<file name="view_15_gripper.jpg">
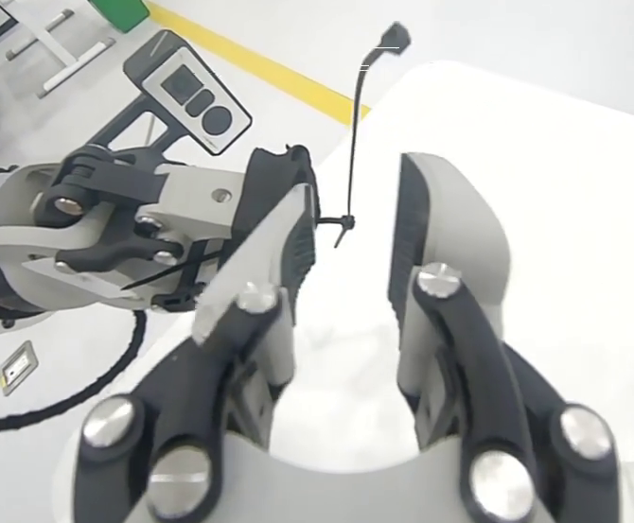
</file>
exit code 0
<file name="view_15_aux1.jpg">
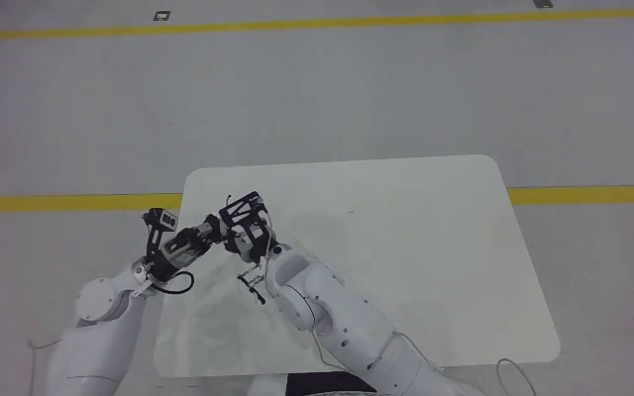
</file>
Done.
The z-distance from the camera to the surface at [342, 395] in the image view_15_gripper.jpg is 37 centimetres.
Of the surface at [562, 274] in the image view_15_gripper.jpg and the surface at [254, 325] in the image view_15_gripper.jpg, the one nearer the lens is the surface at [254, 325] in the image view_15_gripper.jpg.
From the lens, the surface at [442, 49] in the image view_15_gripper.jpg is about 137 centimetres away.
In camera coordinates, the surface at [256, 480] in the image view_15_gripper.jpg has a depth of 7 centimetres.
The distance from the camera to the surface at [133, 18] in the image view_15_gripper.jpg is 219 centimetres.
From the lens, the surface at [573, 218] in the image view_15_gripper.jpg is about 36 centimetres away.
